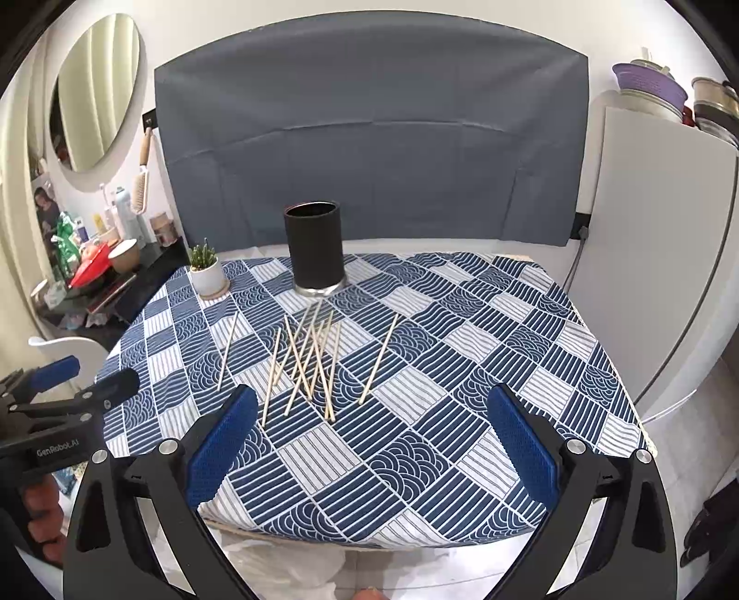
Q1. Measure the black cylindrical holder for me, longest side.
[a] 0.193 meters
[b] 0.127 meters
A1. a

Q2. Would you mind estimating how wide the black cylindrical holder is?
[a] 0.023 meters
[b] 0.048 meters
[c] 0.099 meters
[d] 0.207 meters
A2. c

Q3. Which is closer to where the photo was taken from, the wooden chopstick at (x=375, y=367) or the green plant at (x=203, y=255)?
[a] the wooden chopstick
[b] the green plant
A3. a

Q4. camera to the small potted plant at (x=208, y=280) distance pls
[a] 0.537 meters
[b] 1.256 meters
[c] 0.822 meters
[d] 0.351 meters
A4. a

